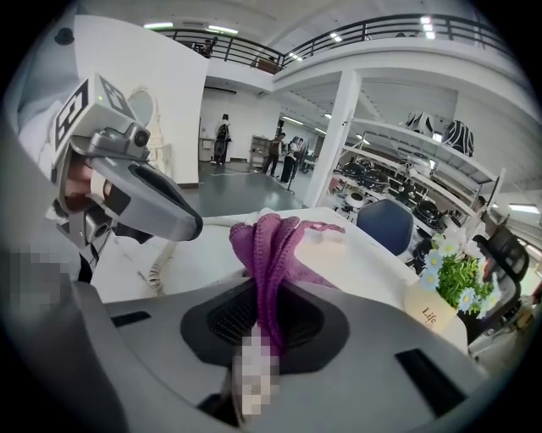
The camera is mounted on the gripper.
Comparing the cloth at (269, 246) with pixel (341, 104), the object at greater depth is pixel (341, 104).
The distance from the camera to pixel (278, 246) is 9.8 centimetres.
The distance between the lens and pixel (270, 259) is 9.6 centimetres.
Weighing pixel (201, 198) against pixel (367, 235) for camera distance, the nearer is pixel (367, 235).
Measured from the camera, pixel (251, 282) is 8.8 centimetres away.
